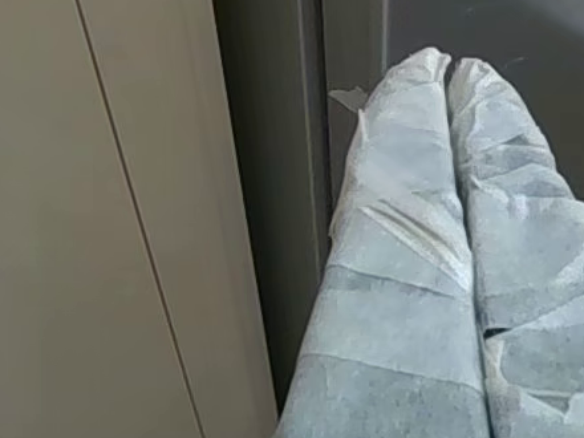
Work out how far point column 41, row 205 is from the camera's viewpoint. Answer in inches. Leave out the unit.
19.0
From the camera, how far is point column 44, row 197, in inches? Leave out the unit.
18.8
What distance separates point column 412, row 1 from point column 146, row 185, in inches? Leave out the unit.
7.1
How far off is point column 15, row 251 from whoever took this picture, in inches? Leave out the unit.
19.7
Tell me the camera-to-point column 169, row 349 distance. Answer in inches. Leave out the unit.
24.3
